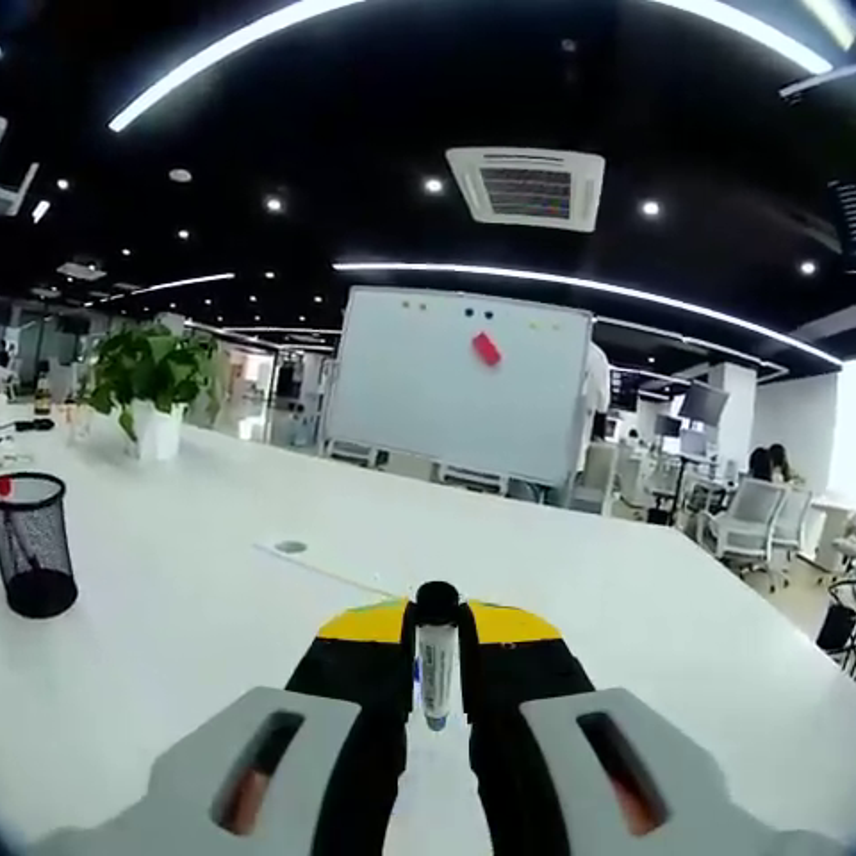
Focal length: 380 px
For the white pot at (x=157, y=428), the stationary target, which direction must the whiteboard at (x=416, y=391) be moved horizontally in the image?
Left
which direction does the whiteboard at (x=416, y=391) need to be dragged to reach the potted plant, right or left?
Left
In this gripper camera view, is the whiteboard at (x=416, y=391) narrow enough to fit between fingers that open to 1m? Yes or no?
Yes
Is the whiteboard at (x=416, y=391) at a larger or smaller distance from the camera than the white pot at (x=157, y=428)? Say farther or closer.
Farther
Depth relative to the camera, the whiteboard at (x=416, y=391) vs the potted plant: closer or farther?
Farther
